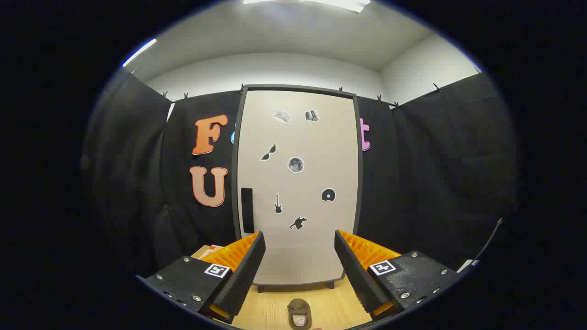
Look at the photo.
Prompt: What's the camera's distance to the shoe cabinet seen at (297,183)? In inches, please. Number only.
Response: 14.9

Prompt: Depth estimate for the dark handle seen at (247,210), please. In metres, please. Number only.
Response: 0.340

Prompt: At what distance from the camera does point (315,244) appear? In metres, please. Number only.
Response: 0.384

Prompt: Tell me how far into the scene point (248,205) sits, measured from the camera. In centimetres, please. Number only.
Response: 34.0

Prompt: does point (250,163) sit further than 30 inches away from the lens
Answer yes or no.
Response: No

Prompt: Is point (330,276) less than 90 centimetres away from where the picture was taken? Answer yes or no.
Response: Yes

